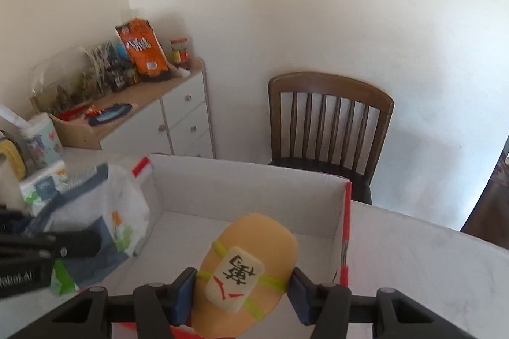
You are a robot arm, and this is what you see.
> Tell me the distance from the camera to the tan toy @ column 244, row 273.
The tan toy @ column 244, row 273 sits 0.117m from the camera.
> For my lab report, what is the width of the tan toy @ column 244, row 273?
To grasp the tan toy @ column 244, row 273, the gripper must open about 0.040m.
